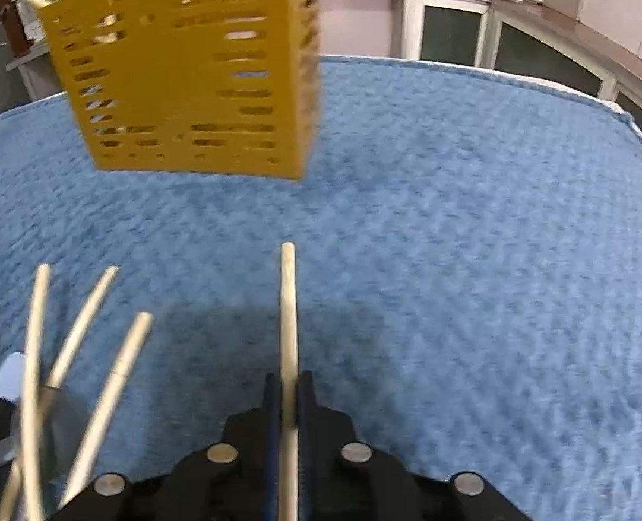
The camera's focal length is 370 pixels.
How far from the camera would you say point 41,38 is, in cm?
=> 101.2
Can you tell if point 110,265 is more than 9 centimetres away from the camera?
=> yes
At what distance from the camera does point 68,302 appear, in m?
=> 0.153
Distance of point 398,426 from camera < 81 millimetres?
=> no
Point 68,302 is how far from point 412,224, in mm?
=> 184
